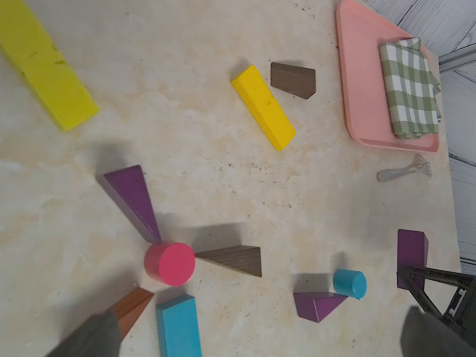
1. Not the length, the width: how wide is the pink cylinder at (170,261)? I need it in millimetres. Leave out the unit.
38
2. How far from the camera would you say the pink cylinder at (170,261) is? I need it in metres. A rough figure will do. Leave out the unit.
0.24
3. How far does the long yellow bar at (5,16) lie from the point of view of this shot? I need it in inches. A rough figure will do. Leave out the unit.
8
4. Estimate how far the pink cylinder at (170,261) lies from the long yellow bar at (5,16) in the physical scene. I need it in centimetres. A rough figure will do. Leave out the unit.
19
